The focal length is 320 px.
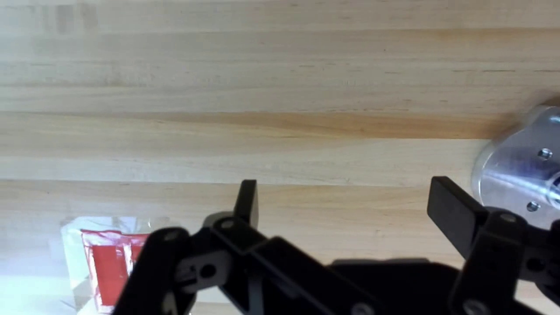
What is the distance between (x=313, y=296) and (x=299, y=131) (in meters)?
0.368

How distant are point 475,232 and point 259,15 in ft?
1.185

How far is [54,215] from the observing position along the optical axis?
50.3 cm

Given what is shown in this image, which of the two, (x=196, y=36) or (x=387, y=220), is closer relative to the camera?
(x=196, y=36)

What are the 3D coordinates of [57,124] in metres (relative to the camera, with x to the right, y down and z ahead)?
(-0.324, -0.049, 0.463)

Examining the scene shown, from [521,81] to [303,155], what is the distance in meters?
0.285

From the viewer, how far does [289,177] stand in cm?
45.5

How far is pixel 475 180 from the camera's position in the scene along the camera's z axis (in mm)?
428

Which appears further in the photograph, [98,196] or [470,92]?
[98,196]

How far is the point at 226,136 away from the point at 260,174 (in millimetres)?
72

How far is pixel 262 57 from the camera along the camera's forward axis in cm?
41.4

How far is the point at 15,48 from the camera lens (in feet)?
1.437

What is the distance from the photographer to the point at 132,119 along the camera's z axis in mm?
451

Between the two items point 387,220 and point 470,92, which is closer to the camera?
point 470,92

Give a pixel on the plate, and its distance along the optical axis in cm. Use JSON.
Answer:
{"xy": [516, 175], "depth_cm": 41.2}

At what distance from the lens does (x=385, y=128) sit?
0.426 meters

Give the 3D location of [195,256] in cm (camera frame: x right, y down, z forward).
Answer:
(-3.0, 3.4, 11.2)

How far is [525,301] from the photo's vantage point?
0.469 meters
